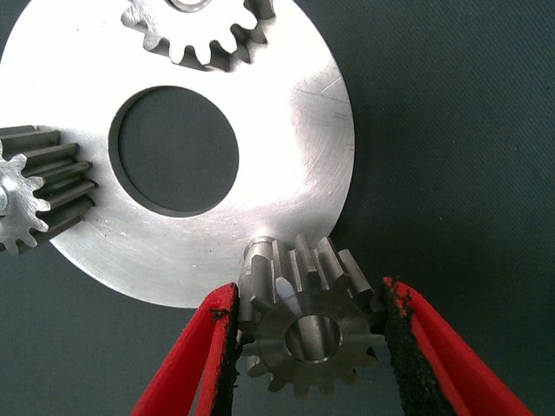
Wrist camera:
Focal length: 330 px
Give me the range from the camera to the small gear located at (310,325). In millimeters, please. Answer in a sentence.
From the look of it, the small gear located at (310,325) is 92 mm from the camera.
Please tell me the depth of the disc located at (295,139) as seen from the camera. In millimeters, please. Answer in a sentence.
The camera is separated from the disc located at (295,139) by 125 mm.
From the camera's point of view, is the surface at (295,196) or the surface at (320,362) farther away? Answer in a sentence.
When the surface at (320,362) and the surface at (295,196) are compared by camera distance, the farther is the surface at (295,196).
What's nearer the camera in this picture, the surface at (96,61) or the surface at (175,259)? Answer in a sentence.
Looking at the surface at (96,61) and the surface at (175,259), the camera sits closer to the surface at (96,61).
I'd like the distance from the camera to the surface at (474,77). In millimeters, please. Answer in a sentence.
The camera sees the surface at (474,77) at a depth of 124 mm.
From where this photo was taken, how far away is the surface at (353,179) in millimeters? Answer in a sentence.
From the viewpoint of this photo, the surface at (353,179) is 135 mm away.
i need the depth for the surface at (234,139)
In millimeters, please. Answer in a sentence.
From the look of it, the surface at (234,139) is 131 mm from the camera.
